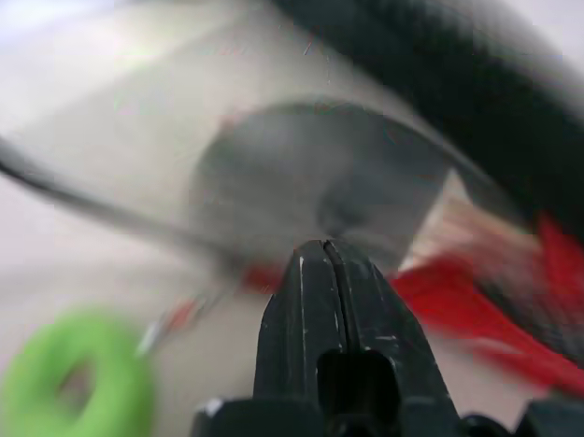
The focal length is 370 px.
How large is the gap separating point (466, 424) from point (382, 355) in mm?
16

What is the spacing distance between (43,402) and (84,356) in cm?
2.4

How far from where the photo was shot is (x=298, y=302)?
68mm

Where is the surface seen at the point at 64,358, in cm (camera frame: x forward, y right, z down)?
(17.3, -10.8, 6.7)

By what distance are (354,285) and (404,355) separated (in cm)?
1.6

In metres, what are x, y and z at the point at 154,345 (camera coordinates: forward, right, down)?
(0.183, -0.069, 0.064)

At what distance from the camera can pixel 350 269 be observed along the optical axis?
0.245 feet

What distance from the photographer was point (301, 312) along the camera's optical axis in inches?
2.58

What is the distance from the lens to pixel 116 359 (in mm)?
174

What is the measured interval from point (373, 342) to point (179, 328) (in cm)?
15.1

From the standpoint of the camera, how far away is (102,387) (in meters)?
0.164

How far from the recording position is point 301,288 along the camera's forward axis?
70 mm

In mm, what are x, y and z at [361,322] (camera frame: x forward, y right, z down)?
(64, 12, 18)

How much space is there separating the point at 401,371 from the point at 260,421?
24mm

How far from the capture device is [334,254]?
0.081 m

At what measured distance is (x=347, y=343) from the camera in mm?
62

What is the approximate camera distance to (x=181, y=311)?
7.69 inches
